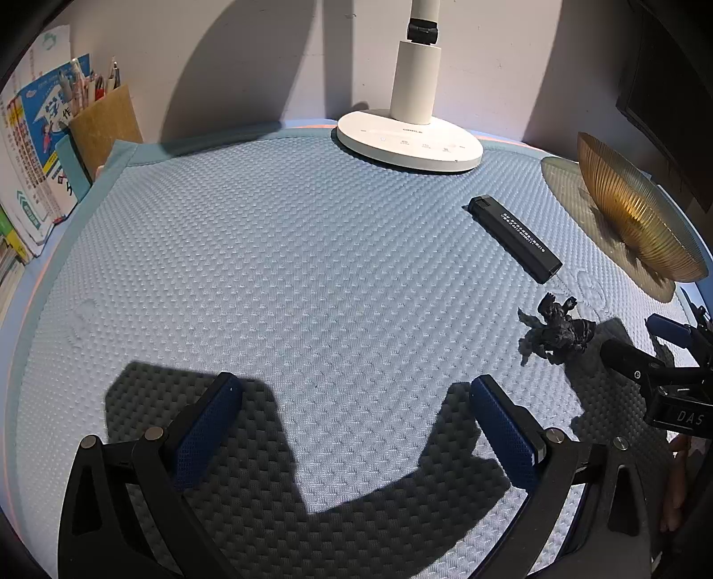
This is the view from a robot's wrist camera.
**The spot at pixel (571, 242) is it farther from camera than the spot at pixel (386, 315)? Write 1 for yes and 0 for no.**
1

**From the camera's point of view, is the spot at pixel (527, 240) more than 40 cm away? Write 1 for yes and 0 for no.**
0

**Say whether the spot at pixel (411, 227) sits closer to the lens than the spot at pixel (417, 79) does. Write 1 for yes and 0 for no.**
1

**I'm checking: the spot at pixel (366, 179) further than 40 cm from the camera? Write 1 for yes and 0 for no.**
0

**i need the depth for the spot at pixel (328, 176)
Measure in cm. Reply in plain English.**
It's about 20.2 cm away.

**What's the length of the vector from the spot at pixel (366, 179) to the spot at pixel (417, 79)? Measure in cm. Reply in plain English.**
approx 14.8 cm

